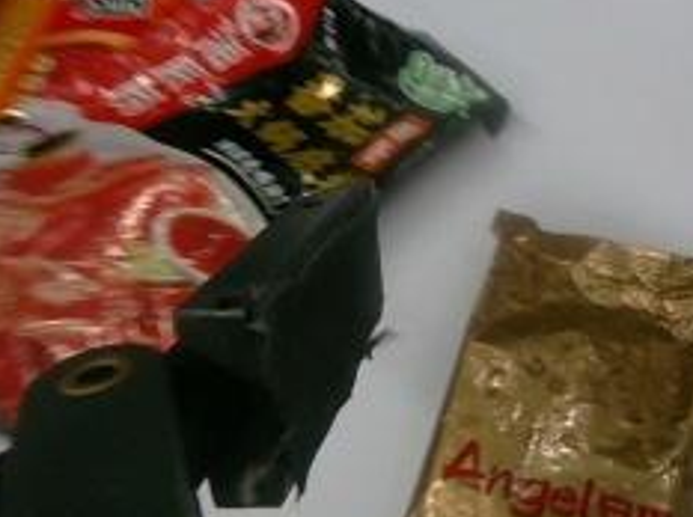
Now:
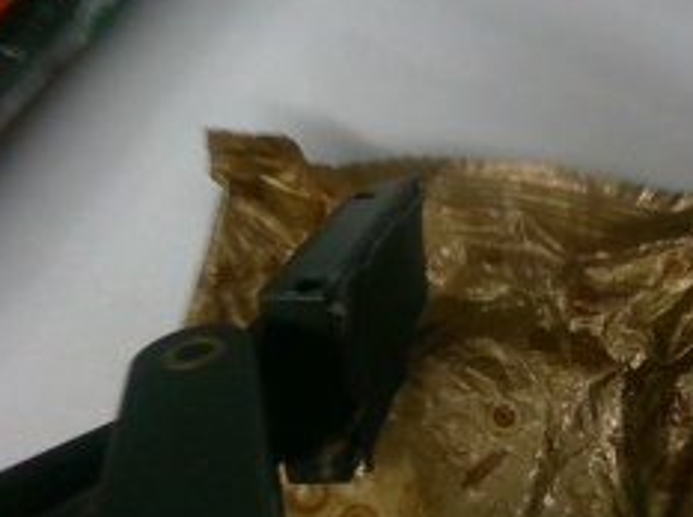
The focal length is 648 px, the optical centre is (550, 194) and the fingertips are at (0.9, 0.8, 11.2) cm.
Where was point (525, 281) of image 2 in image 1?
[634, 301]
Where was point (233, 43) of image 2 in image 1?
[484, 181]
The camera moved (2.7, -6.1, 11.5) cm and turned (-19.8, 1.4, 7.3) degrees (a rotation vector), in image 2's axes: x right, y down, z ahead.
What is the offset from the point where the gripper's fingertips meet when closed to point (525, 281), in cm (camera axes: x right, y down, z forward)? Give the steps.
In image 1: (634, 301)
Lens distortion: small
With the camera's turn undone = (634, 301) rotated by (19.8, -1.4, -7.3) degrees = (617, 65)
Shift in y = 65 − 281 = -216 px
Pixels from centre = 65 − 194 = -129 px
Depth = (focal length × move down − pixels from centre × move ahead) / shift = (648 × (-6.1) − (-129) × 11.5) / (-216) = (-3952.8 − (-1483.5)) / (-216) = -2469.3 / (-216) = 11.4 cm
Right of the camera = (x − centre x) × depth / focal length = (525 − 550) × 11.4 / 648 = -0.4 cm
Down from the camera = (y − centre y) × depth / focal length = (281 − 194) × 11.4 / 648 = 1.5 cm
Offset = (right, down, depth) − fingertips = (-0.4, 1.5, 11.4) − (0.9, 0.8, 11.2) = (-1.3, 0.7, 0.2) cm
Between the fingers? yes
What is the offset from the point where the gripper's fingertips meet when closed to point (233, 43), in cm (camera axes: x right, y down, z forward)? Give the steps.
In image 1: (484, 181)
Lens distortion: small
With the camera's turn undone = (484, 181) rotated by (19.8, -1.4, -7.3) degrees = (447, -43)
Shift in x = 447 − 233 = 214 px
Pixels from centre = 447 − 550 = -103 px
Depth = (focal length × move right − pixels from centre × move ahead) / shift = (648 × 2.7 − (-103) × 11.5) / 214 = (1749.6 − (-1184.5)) / 214 = 2934.1 / 214 = 13.7 cm
Right of the camera = (x − centre x) × depth / focal length = (233 − 550) × 13.7 / 648 = -6.7 cm
Down from the camera = (y − centre y) × depth / focal length = (43 − 194) × 13.7 / 648 = -3.2 cm
Offset = (right, down, depth) − fingertips = (-6.7, -3.2, 13.7) − (0.9, 0.8, 11.2) = (-7.6, -4.0, 2.5) cm
Between the fingers? no
